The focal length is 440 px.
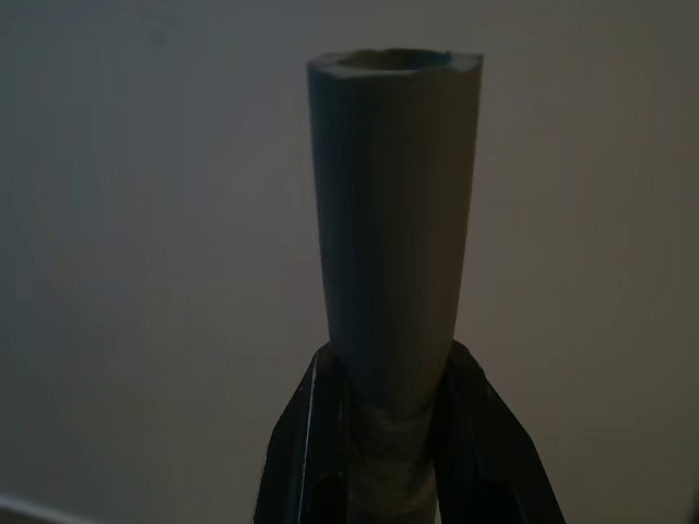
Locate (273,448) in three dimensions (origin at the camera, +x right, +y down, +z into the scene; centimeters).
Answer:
(-1.2, 3.1, 7.2)

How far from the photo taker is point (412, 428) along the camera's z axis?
3.25 inches

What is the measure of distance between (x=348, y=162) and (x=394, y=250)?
0.046 ft

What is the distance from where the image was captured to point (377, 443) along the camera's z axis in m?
0.083

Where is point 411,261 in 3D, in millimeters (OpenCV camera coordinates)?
(9, 0, 64)

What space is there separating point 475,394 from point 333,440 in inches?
1.01

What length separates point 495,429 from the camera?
7.0cm

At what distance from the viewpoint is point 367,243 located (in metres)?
0.063

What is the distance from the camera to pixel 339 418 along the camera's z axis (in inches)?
2.76

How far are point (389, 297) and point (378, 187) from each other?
0.018m

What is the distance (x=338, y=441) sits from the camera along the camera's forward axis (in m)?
0.067

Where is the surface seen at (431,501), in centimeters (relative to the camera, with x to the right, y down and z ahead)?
(1.8, 5.1, 9.3)

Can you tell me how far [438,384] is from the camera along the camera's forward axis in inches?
3.18

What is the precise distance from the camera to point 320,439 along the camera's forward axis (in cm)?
6.8

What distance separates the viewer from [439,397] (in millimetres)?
82
